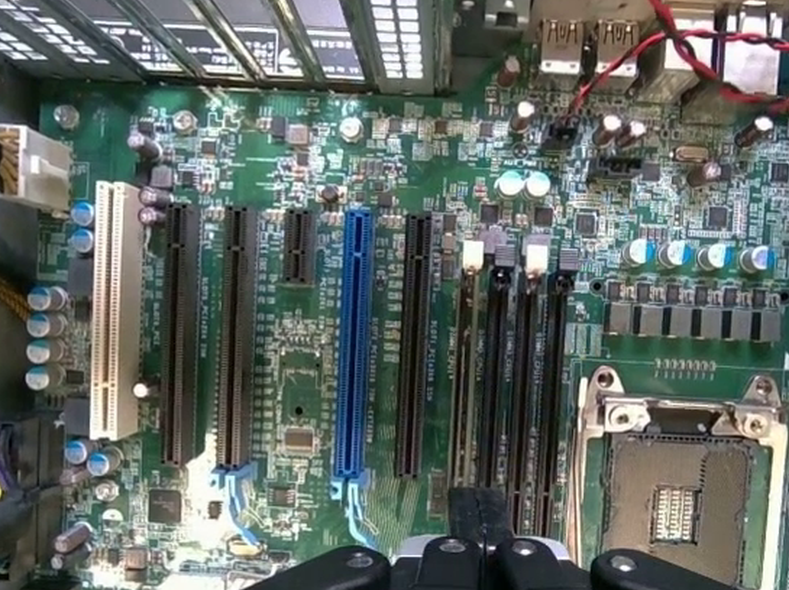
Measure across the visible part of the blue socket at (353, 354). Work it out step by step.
True size ≈ 9.1 cm
Edges: (348, 479), (360, 208)
Size in pixels = √((360 − 348)² + (479 − 208)²) = 271 px
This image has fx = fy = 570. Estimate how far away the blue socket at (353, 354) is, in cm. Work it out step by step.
Distance = focal length × true size / size in pixels = 570 × 9.1 / 271 = 19.1 cm
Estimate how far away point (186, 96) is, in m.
0.196
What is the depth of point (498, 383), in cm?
19.6
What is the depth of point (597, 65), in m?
0.180
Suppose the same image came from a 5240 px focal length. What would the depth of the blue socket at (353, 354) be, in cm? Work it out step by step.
Distance = focal length × true size / size in pixels = 5240 × 9.1 / 271 = 176.0 cm
